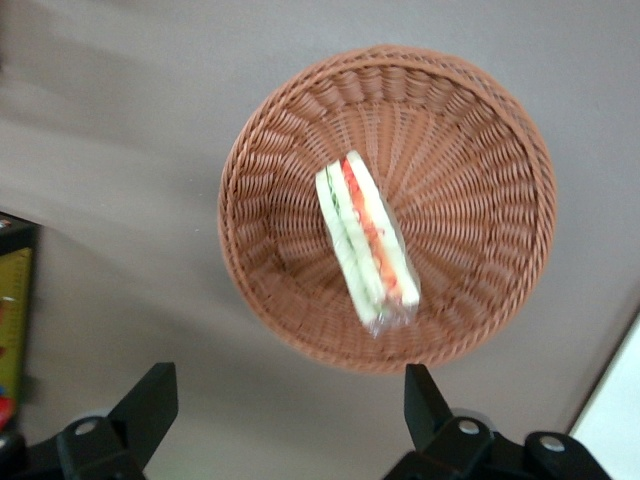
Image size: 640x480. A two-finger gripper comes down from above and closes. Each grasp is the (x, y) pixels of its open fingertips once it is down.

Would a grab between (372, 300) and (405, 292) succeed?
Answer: No

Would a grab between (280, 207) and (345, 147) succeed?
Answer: No

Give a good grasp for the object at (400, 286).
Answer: [[337, 292], [418, 247]]

